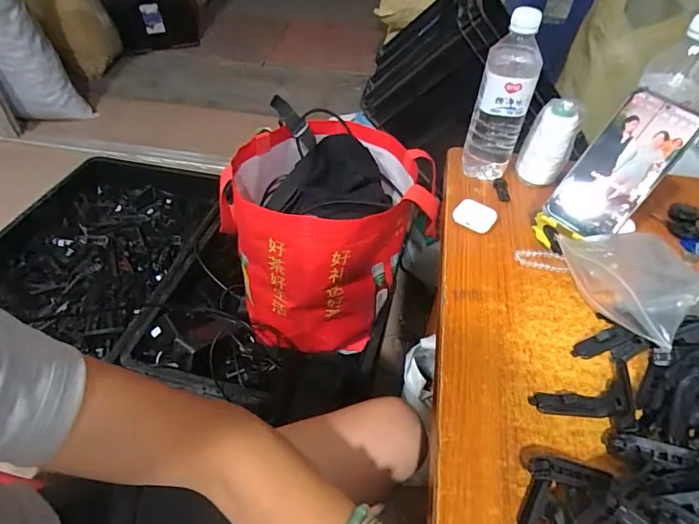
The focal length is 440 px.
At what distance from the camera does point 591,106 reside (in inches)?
57.53

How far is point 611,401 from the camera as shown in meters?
0.392

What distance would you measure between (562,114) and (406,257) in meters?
0.629

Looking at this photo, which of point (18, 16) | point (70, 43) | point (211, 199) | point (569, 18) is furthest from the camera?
point (70, 43)

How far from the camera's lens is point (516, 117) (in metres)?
0.565

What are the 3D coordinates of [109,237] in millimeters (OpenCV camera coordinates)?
(-547, -57, 1003)

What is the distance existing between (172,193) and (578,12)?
1.674m

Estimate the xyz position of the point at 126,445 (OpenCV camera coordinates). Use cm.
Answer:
(-12.9, 10.7, 25.6)

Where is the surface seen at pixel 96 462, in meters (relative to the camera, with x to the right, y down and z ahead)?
(-0.144, 0.114, 0.251)

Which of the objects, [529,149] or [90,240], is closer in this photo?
[529,149]

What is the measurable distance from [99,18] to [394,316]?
211.7cm

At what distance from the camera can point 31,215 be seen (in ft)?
3.493

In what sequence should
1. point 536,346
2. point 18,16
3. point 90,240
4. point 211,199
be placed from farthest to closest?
1. point 18,16
2. point 211,199
3. point 90,240
4. point 536,346

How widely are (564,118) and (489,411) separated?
1.285ft

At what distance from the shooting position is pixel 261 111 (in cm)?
200.3

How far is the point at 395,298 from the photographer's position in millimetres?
1233

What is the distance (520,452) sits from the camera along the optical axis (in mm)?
362

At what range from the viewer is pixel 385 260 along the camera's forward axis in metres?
0.717

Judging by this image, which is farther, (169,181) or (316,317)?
(169,181)

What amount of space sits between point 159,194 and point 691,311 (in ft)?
3.563

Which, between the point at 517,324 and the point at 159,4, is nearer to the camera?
the point at 517,324

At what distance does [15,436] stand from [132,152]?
5.510ft

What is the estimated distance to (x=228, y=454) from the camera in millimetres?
279
